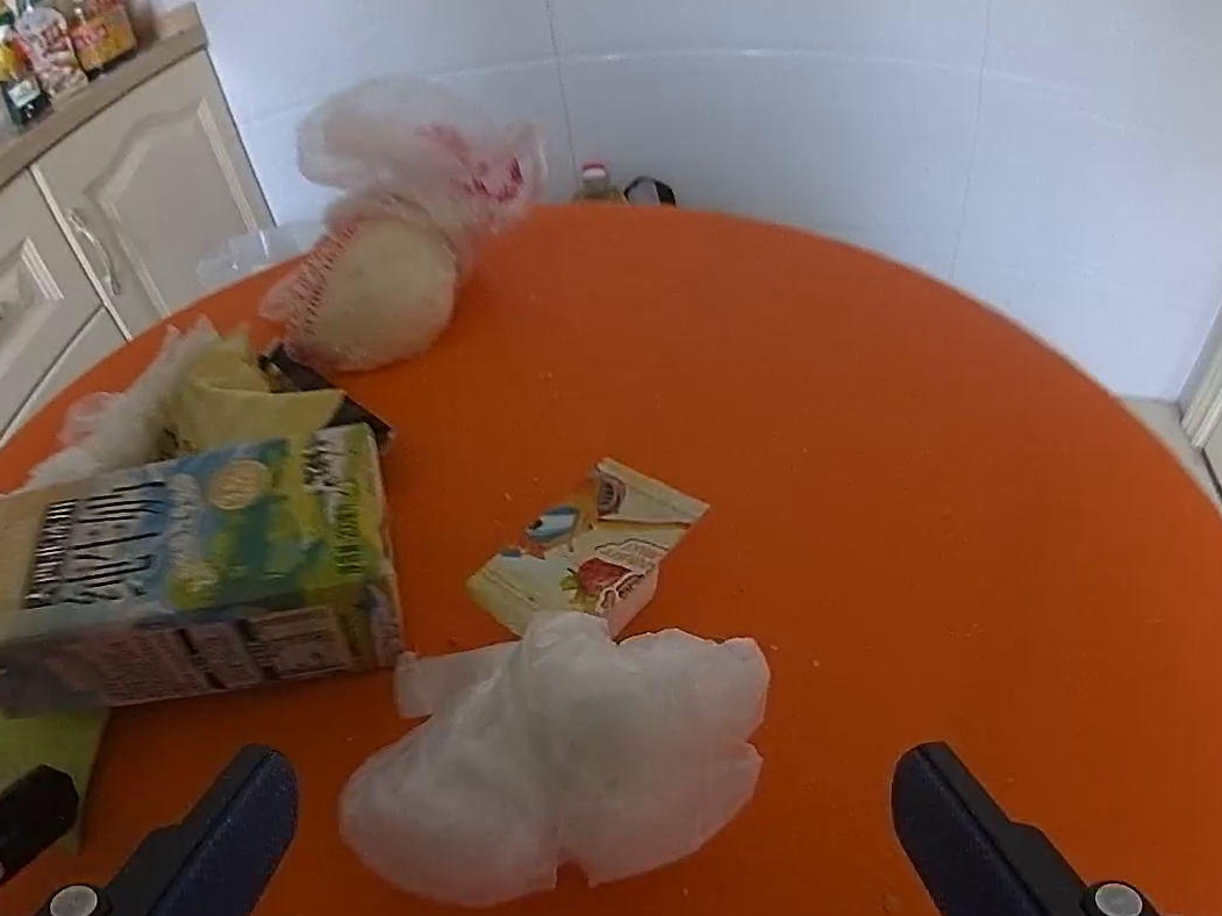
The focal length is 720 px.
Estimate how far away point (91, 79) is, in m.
0.668
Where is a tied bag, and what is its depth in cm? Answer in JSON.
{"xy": [386, 291], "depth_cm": 22.3}
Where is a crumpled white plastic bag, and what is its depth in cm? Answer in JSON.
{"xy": [566, 767], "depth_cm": 11.2}
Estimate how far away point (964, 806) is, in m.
0.085
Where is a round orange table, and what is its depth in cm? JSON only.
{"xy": [840, 384], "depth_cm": 20.9}
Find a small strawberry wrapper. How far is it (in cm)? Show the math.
Location: (595, 546)
Edges: (550, 508), (640, 610)
Span in the image = √((640 − 550)² + (610 − 508)²) = 136 px
Real span ≈ 3.1 cm
Depth = focal length × real span ÷ span in the image = 720 × 3.1 ÷ 136 = 16.4 cm
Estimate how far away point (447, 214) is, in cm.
22.4
